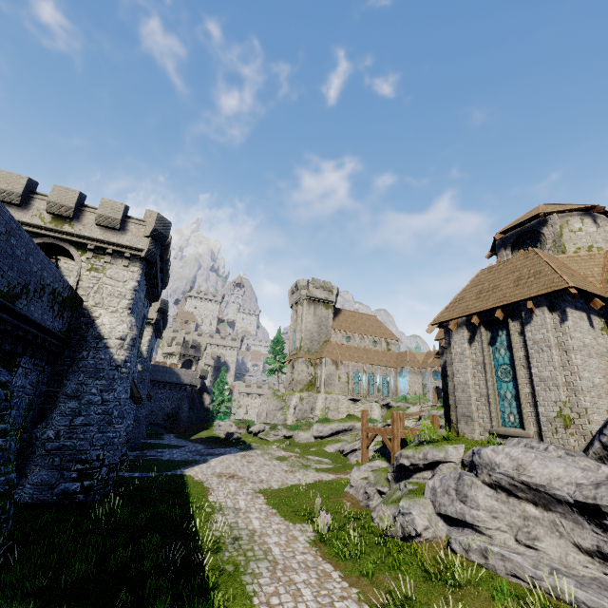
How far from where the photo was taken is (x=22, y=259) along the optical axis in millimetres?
10703

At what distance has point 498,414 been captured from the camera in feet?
44.7

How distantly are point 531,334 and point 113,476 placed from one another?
869 inches

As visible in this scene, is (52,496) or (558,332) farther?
(52,496)

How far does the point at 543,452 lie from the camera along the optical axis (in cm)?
1046

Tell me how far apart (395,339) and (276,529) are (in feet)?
170

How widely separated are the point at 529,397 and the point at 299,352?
41.7m

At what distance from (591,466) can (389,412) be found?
127ft

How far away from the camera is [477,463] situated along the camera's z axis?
36.6 ft

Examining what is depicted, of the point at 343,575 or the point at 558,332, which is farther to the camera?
the point at 558,332

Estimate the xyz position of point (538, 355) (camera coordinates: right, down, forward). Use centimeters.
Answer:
(949, 210, 1232)

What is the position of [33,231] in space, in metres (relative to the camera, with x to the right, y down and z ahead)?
(-15.79, -4.25, 17.77)

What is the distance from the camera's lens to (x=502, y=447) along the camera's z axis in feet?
34.9

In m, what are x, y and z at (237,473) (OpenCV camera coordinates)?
(-4.83, 12.39, 22.22)

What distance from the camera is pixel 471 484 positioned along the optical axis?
430 inches

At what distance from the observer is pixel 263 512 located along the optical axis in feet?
48.1

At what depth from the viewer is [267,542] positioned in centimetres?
1156

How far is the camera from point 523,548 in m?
9.12

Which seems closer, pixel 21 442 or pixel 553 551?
pixel 553 551

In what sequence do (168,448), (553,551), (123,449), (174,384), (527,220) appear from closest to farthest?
(553,551)
(527,220)
(123,449)
(168,448)
(174,384)

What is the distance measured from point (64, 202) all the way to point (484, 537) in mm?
25979

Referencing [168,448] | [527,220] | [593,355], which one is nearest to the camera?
[593,355]

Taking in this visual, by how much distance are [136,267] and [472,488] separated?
21.2 metres
